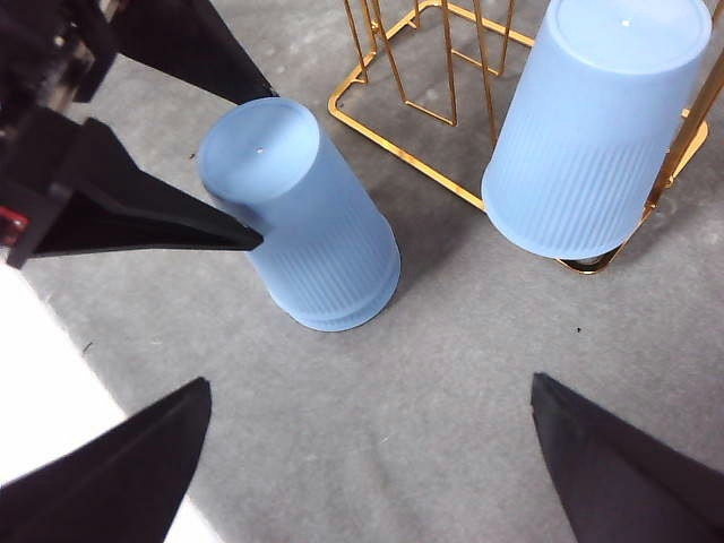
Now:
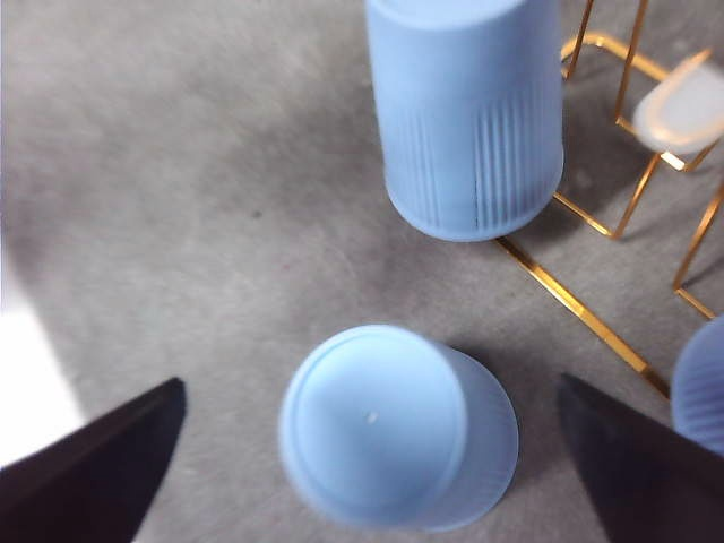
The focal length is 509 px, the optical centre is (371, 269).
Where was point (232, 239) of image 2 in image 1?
[175, 176]
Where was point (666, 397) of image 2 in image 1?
hidden
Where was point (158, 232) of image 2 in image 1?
hidden
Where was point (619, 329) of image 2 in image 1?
[463, 185]
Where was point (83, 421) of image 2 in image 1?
[59, 328]
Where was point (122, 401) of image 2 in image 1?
[93, 306]
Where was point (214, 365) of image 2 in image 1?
[168, 266]
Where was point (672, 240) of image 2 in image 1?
[494, 123]
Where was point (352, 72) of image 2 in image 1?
[260, 48]
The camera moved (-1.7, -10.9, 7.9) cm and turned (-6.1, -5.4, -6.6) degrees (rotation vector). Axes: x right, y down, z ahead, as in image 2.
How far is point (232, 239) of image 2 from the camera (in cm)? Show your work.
In image 1: (175, 176)
Lens distortion: small
Corrected for the turn = (175, 176) rotated by (6.1, 5.4, 6.6) degrees = (239, 103)
Disparity in y = 103 - 239 = -136 px
Pixels from centre = 103 - 269 = -166 px
Depth = (focal length * move down - pixels from centre * move ahead) / disparity = (509 * (-10.9) - (-166) * 7.9) / (-136) = (-5548.1 - (-1311.4)) / (-136) = -4236.7 / (-136) = 31.2 cm
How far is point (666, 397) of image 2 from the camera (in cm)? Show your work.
In image 1: hidden, so can't triangulate
Depth by eye ≈ 22.4 cm
